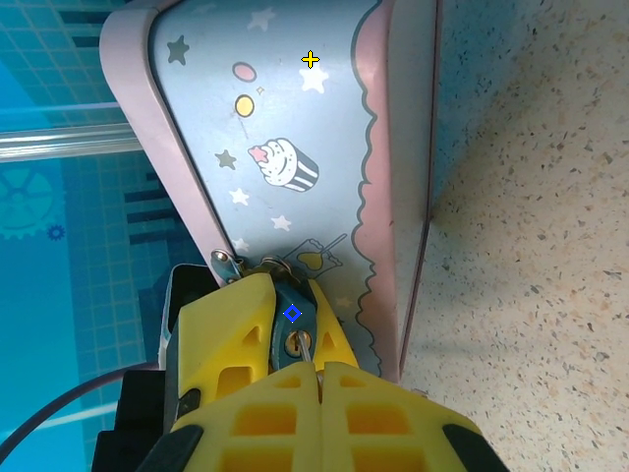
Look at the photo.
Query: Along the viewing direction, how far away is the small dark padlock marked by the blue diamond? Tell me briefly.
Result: Close to 11.6 cm.
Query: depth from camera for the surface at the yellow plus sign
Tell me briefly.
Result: Roughly 8.7 cm from the viewpoint.
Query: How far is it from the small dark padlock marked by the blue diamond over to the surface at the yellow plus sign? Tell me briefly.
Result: Estimated: 6.9 cm.
